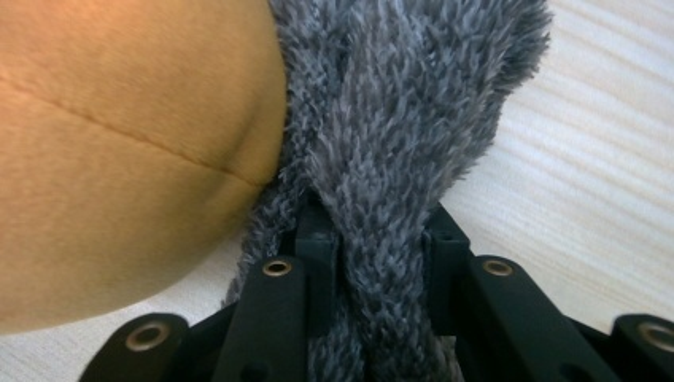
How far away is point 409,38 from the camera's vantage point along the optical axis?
2.87 inches

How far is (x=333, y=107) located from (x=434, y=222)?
0.036 m

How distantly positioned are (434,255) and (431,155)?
0.072 feet

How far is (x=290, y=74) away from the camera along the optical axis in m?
0.088

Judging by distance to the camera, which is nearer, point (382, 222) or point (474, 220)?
point (382, 222)

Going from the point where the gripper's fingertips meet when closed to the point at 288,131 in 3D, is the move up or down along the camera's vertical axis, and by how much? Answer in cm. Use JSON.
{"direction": "up", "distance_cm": 2.2}

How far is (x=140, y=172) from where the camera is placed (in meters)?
0.074

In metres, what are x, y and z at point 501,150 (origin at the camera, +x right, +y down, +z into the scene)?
(0.063, -0.015, 0.132)

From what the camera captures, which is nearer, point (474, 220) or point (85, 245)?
point (85, 245)

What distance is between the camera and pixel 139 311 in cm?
10.1

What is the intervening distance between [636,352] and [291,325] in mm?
55

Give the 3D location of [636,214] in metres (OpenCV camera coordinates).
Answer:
(0.112, 0.009, 0.128)

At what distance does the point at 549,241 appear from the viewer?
0.125m

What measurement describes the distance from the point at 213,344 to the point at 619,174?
0.151 m

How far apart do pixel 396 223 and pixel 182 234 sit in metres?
0.056

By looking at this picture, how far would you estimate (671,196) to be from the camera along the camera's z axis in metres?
0.130

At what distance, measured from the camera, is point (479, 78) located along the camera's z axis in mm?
76

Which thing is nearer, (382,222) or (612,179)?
(382,222)

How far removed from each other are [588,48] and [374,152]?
0.421ft

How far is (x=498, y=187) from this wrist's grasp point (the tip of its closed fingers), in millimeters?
55

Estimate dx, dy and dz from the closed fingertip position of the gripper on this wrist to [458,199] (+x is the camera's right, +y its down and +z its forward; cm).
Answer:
(3.6, -0.3, 1.4)

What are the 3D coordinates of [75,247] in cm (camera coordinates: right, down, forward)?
(-5.5, 1.2, 7.3)

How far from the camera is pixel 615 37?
0.473 feet

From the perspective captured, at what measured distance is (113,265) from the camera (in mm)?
81

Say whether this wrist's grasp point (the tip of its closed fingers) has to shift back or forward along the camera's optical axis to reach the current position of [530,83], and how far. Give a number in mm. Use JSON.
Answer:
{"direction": "forward", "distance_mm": 26}
